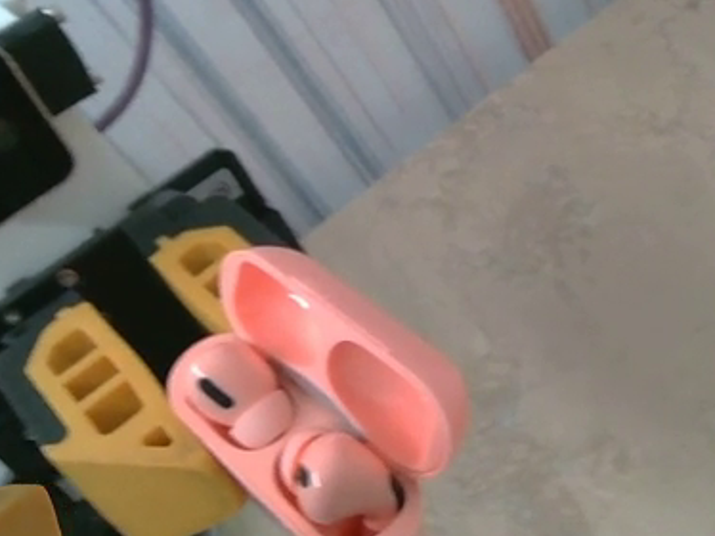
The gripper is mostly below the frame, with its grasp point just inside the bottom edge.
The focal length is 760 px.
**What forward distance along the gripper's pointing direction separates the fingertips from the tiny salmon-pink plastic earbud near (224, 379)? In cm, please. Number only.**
4.3

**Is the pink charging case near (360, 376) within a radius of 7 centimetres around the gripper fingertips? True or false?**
True

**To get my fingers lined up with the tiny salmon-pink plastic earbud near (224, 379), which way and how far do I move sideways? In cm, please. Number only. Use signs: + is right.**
-3.9

